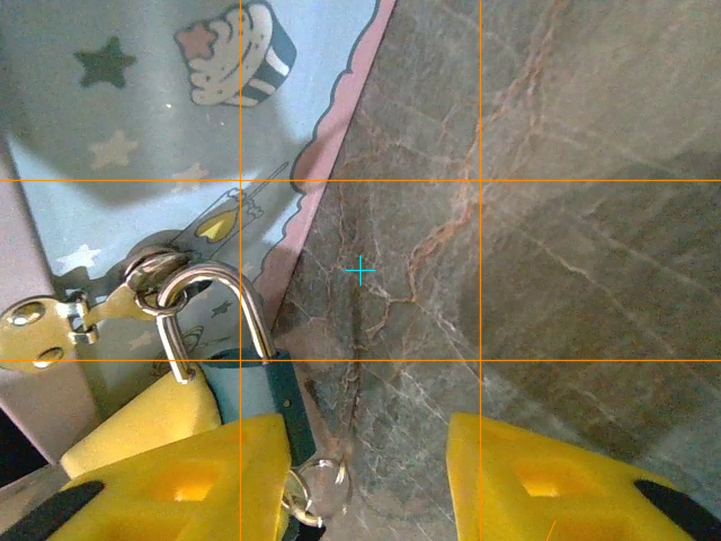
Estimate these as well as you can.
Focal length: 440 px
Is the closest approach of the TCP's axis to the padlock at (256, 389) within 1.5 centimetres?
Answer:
No.
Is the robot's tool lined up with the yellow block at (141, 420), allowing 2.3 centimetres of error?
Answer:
No.
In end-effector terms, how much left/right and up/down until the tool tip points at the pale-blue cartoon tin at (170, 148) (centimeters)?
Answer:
3.2 centimetres to the left, 5.9 centimetres up.
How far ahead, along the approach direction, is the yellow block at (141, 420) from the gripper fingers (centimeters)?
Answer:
Approx. 1.0 centimetres.
